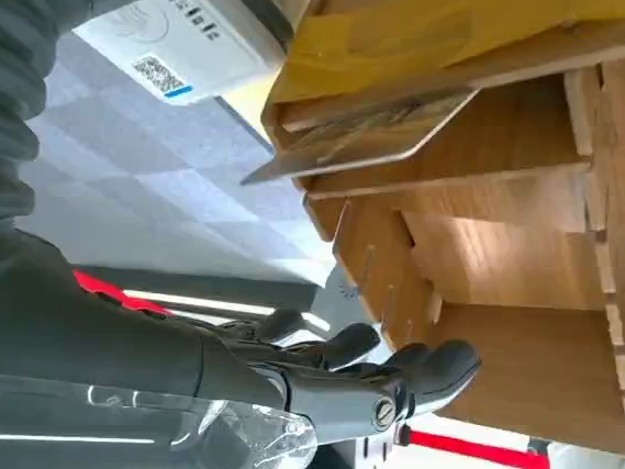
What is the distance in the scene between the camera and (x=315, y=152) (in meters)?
0.126

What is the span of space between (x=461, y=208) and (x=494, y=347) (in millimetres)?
82

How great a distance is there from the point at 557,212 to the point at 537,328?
84 mm

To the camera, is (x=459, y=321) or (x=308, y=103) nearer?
(x=308, y=103)

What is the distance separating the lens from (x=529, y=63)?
111 mm

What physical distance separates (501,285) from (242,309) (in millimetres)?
3371

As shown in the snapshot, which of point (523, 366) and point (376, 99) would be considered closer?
point (376, 99)

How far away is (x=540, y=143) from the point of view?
12.9 cm

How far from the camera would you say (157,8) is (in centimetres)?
19.0

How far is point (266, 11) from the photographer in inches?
7.63

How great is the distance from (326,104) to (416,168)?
0.118 ft

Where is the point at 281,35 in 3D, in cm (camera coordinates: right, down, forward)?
(-1.2, -8.4, 20.1)

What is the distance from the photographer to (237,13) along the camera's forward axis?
18.6cm

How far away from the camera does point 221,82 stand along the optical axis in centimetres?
22.0

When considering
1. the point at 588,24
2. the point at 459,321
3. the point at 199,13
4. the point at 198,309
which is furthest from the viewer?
the point at 198,309

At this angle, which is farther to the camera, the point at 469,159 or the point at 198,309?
the point at 198,309

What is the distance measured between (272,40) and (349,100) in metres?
0.067

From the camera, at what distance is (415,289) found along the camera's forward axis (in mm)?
246

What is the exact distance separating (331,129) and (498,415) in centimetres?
15.7

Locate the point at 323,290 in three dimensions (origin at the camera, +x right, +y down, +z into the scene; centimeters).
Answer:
(8.3, 38.1, 324.7)

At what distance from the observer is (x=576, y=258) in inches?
7.69

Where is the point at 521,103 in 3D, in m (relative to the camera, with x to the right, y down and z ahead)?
(0.063, -0.040, 0.139)

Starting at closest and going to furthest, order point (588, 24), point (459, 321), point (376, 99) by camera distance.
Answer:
point (588, 24) → point (376, 99) → point (459, 321)
